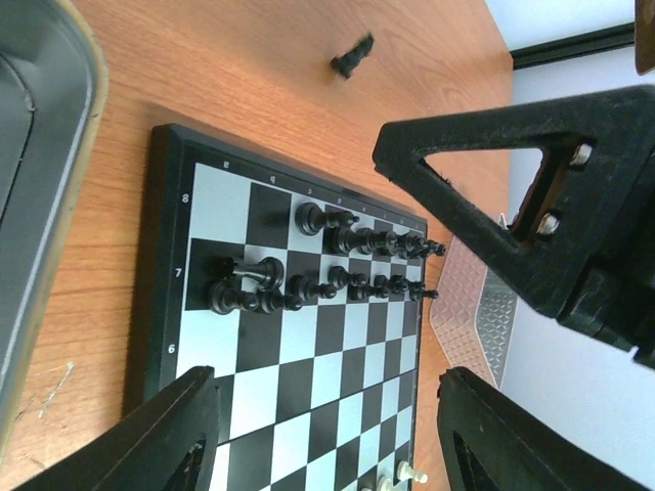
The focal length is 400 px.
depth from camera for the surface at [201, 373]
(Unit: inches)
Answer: Close to 3.5 in.
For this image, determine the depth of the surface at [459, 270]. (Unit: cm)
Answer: 45.4 cm from the camera.
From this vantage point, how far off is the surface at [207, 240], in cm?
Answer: 17.9 cm or so.
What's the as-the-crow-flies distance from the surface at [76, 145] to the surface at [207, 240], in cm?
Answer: Roughly 8.1 cm.
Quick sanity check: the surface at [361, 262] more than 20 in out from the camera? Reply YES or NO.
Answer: NO
